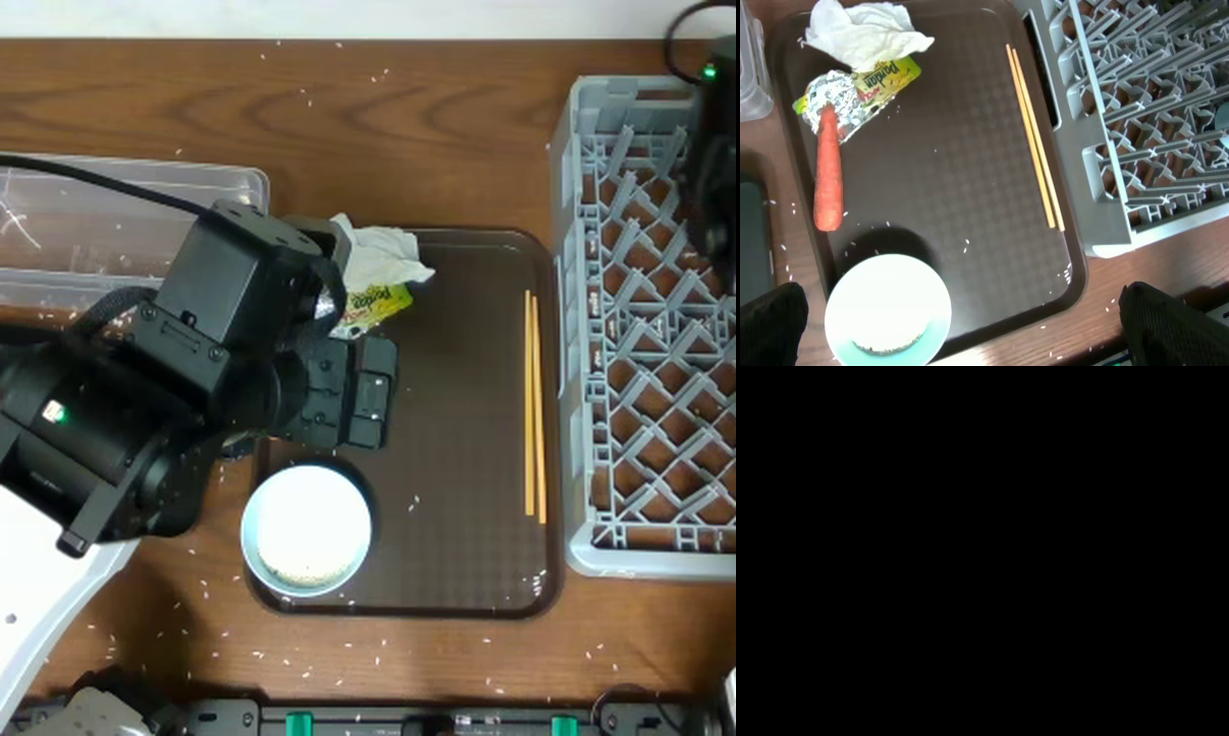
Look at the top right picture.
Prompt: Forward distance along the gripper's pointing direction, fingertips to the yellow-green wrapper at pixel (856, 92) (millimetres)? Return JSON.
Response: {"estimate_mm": 294}

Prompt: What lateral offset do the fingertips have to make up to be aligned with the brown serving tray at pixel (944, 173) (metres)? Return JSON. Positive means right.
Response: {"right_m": -0.025}

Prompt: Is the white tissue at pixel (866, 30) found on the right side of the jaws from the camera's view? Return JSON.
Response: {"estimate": false}

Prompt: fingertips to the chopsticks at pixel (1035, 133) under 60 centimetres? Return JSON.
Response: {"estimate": true}

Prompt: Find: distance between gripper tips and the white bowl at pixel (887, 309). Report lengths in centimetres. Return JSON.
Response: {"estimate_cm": 28.7}

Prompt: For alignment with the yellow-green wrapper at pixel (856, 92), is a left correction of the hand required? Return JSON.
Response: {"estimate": true}

